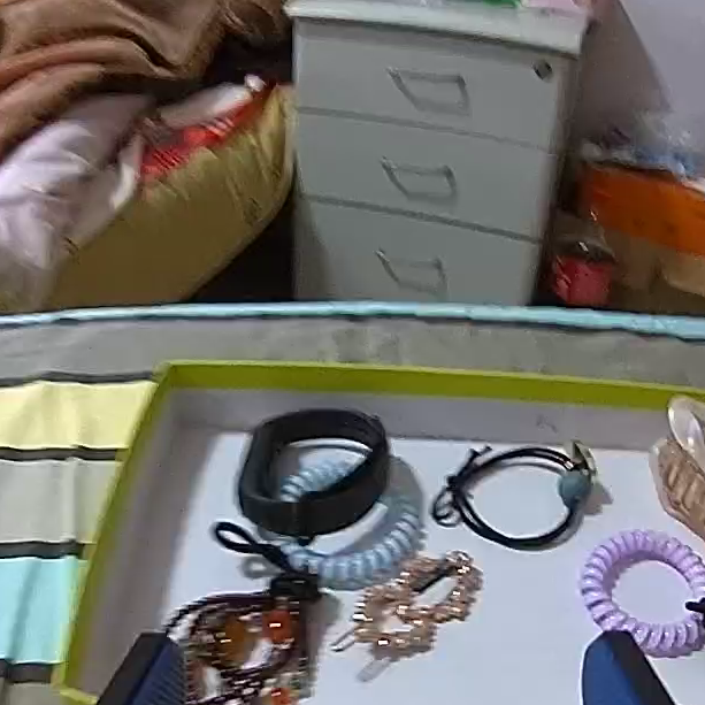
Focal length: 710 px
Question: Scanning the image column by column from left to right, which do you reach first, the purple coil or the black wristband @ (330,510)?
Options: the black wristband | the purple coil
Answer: the black wristband

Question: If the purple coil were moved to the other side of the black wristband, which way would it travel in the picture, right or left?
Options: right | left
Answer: left

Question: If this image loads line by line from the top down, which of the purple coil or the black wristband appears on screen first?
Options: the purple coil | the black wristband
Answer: the black wristband

